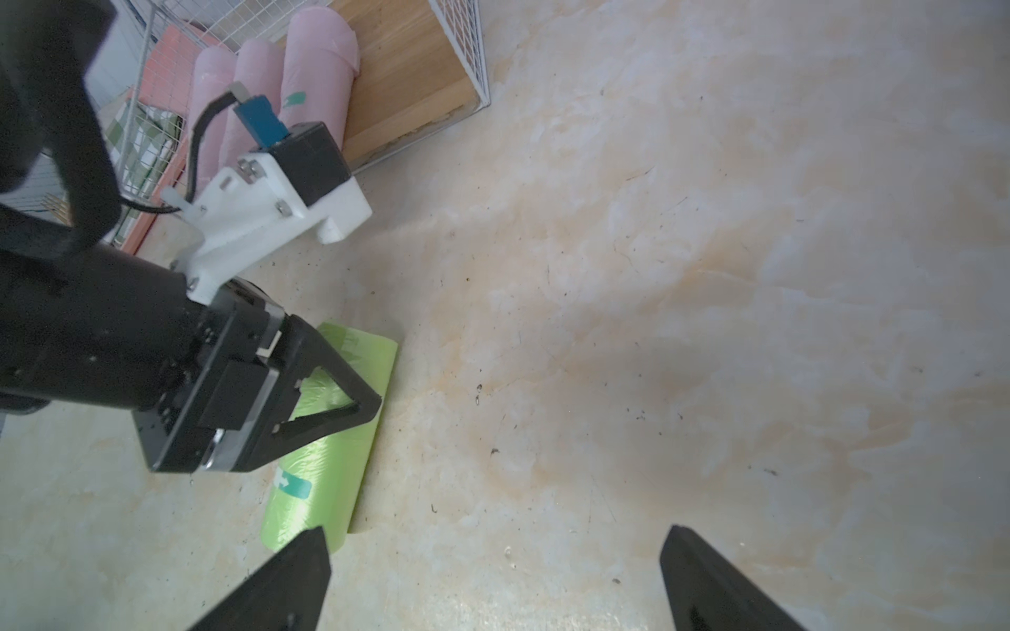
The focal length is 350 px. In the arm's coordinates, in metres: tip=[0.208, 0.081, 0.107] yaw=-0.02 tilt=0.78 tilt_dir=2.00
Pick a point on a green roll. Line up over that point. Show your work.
Green roll: pixel (317, 480)
Going straight down, the gripper lands at: (575, 482)
Offset right in the picture ≈ -0.133 m
Offset up in the picture ≈ -0.003 m
Picture right, in the arm's axes = (cos(yaw), sin(yaw)) = (cos(-0.02), sin(-0.02)) = (1.000, -0.020)
Picture up, in the arm's axes = (-sin(yaw), cos(yaw)) = (0.020, 1.000)
Move = offset right · picture right + offset up · picture up = -0.133 · (1.000, -0.020) + (-0.003) · (0.020, 1.000) = (-0.133, 0.000) m
Goal = tip + move = (0.208, 0.081) + (-0.133, 0.000) = (0.075, 0.081) m
Length of the move = √((-0.133)² + 0.000²) = 0.133 m
Lined up already (within 0.02 m)? 0.133 ≥ 0.02, so no
